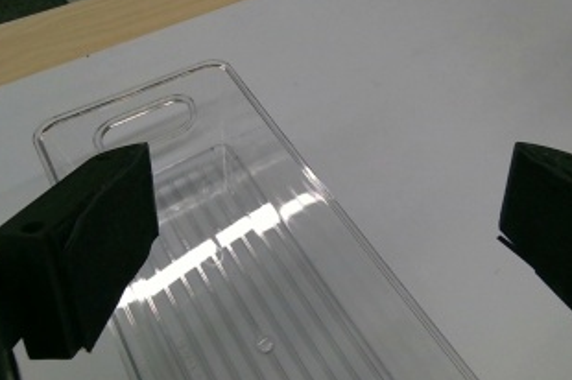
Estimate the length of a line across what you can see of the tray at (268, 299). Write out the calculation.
Actual span ≈ 14.5 cm
Edge pixels: (124, 359), (331, 196)
Span in pixels = √((331 - 124)² + (359 - 196)²) = 263 px
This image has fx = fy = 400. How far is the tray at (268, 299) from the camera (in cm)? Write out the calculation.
Depth = focal length · actual span / span in pixels = 400 · 14.5 / 263 = 22.1 cm
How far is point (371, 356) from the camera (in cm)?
21.1
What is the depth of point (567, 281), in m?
0.078
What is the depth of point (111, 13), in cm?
36.7
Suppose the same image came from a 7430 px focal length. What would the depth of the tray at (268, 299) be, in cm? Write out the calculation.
Depth = focal length · actual span / span in pixels = 7430 · 14.5 / 263 = 409.6 cm
